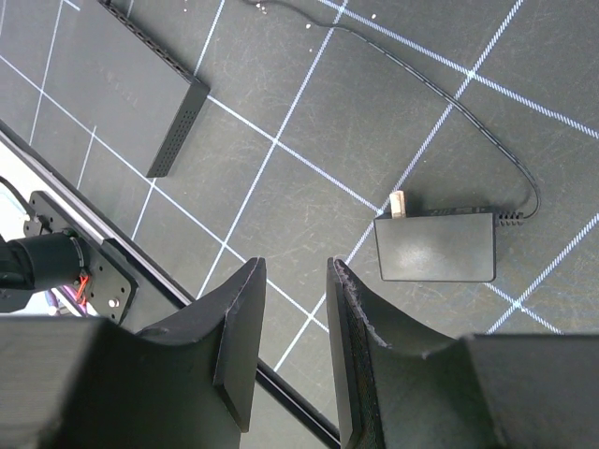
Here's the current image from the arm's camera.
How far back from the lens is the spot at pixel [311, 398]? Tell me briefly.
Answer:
Depth: 32.4 cm.
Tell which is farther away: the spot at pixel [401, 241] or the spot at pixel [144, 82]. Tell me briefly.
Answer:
The spot at pixel [144, 82] is farther.
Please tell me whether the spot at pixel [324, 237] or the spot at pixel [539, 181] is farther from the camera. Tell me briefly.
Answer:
The spot at pixel [324, 237], by depth.
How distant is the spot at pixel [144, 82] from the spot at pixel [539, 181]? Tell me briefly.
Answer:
Roughly 32.2 cm.
